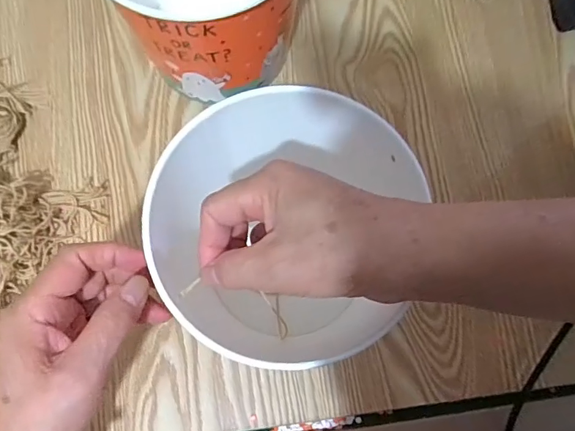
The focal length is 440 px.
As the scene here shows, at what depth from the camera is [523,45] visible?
1.464 feet

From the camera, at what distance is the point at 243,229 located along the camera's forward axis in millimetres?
264

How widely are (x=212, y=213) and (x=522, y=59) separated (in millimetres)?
363

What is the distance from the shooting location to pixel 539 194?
15.99 inches

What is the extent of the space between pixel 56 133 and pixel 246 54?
0.196 metres

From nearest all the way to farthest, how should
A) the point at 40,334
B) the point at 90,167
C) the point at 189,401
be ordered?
the point at 40,334 < the point at 189,401 < the point at 90,167

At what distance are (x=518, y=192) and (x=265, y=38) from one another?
0.844 feet

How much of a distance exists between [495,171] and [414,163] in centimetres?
18.7

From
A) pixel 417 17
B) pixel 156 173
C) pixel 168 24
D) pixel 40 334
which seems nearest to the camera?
pixel 40 334

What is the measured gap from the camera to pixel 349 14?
44.8 cm

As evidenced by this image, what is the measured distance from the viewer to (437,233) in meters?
0.189

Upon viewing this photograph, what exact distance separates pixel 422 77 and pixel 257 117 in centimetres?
21.7

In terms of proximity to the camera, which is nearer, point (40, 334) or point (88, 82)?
point (40, 334)

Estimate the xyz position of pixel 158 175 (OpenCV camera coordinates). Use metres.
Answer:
(-0.075, -0.022, 0.257)

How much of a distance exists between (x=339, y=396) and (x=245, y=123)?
0.750ft

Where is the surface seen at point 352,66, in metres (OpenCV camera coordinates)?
(0.061, -0.138, 0.433)

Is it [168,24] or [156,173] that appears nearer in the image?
[156,173]

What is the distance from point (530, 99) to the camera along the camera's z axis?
0.428 meters

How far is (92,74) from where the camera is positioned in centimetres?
42.8

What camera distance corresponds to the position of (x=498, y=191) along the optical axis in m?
0.403

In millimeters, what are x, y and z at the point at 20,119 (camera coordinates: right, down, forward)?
(-240, -84, 403)

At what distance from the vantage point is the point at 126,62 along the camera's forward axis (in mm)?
431

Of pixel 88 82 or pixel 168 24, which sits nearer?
pixel 168 24
